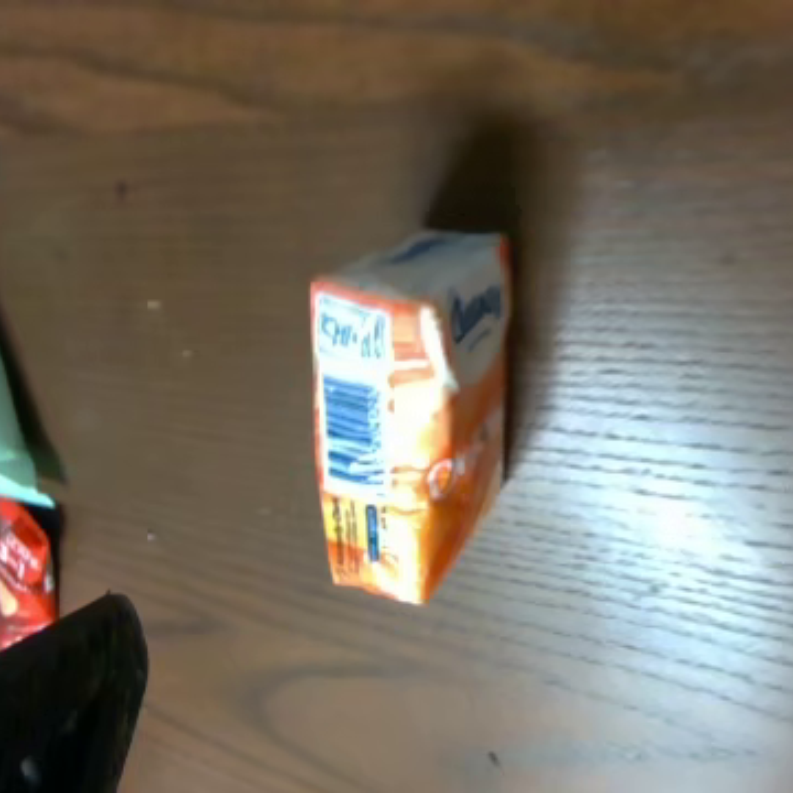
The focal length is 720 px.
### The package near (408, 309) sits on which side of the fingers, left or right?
left

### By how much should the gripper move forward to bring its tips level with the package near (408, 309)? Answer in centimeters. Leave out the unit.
5.2

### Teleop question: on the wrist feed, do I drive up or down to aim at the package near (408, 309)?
up

